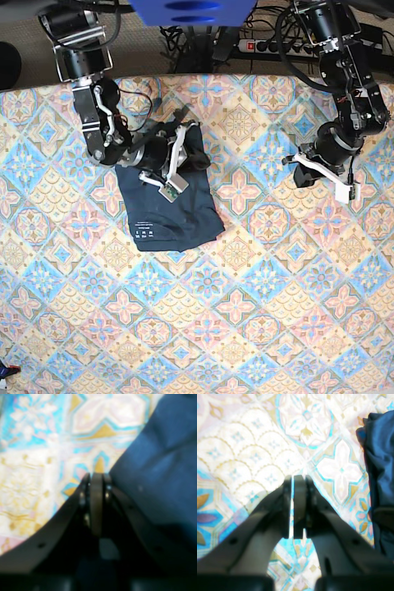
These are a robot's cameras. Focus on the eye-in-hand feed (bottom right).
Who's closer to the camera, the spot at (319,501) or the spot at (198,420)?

the spot at (319,501)

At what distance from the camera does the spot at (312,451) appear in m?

0.195 m

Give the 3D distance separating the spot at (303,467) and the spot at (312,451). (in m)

0.027 m

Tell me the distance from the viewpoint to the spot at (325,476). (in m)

0.202 m

